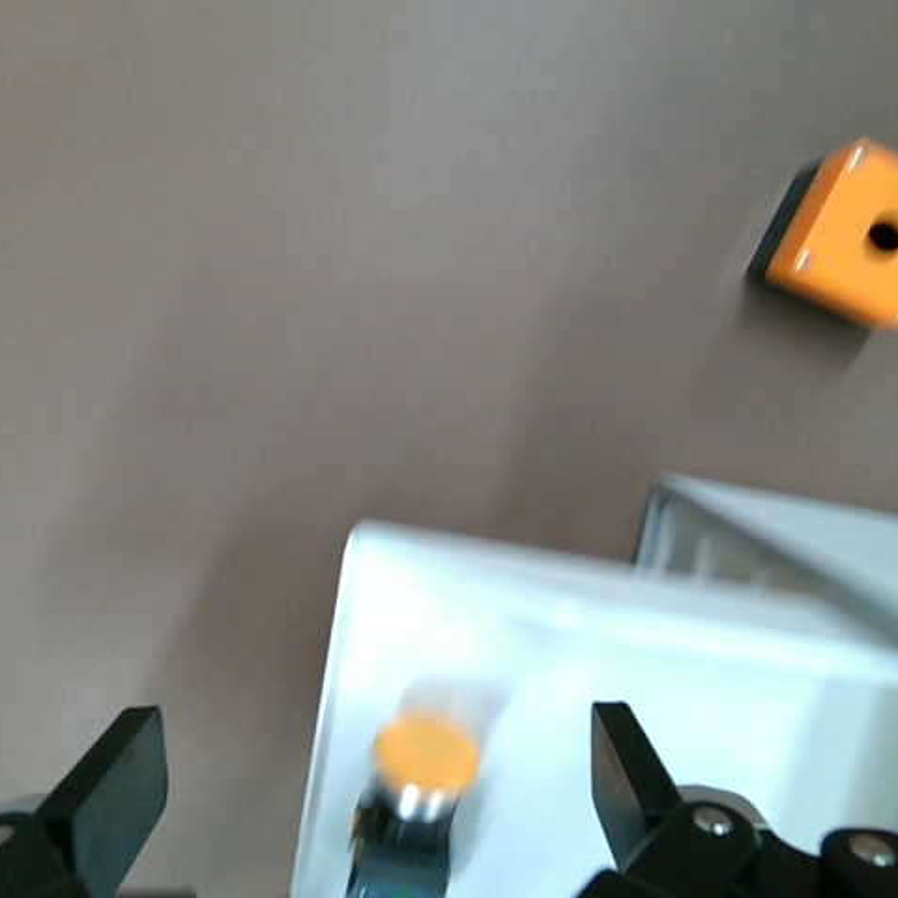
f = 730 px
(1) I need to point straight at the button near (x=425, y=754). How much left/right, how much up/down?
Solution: Aiming the tool tip at the button near (x=425, y=754) without moving forward requires 1cm right and 6cm down.
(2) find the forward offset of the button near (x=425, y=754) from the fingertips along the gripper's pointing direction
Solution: The axial distance from the jaws to the button near (x=425, y=754) is 9cm.
